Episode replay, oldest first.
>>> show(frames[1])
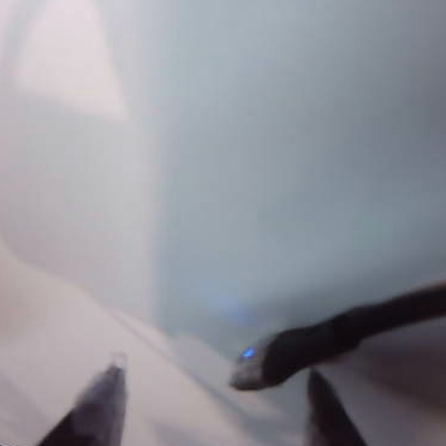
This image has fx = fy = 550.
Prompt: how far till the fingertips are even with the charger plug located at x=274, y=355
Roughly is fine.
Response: 9 millimeters.

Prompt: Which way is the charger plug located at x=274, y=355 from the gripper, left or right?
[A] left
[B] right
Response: [B] right

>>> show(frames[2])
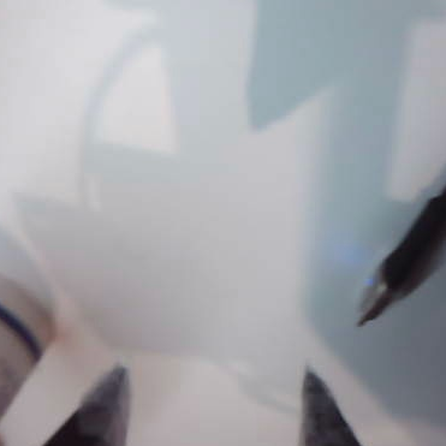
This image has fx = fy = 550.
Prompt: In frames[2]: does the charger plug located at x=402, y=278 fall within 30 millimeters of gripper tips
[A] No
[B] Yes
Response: [A] No

